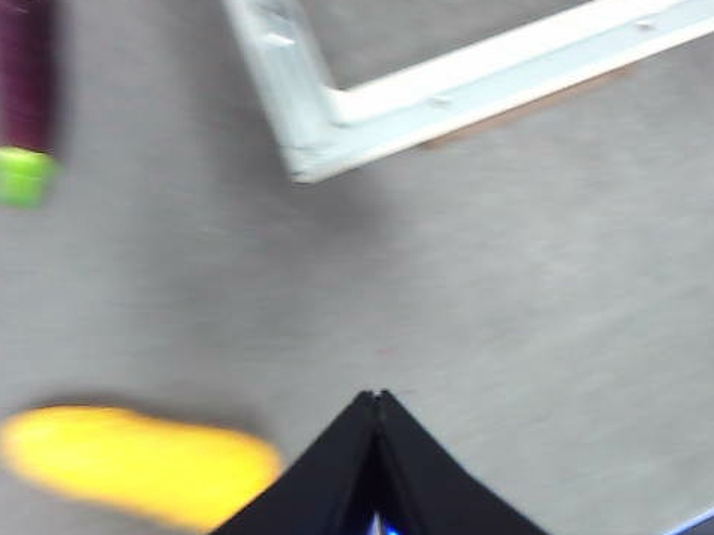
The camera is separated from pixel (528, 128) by 415 mm.
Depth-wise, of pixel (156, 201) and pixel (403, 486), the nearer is pixel (403, 486).
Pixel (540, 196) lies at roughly 402 mm from the camera.
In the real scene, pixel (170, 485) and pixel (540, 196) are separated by 259 mm, point to point.
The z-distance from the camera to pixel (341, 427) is 112 mm.
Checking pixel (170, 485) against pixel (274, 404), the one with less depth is pixel (170, 485).
